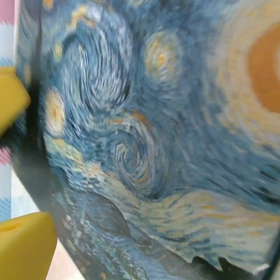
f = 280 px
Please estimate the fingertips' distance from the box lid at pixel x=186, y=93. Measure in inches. approximately 1.8 in
